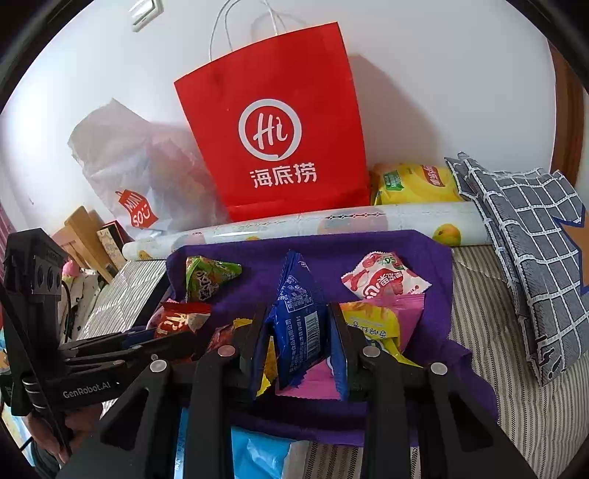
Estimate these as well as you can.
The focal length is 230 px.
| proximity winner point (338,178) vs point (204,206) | point (338,178) |
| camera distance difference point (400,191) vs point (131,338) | 14 cm |
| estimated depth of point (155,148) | 29 cm |
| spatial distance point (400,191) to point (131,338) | 35 cm |
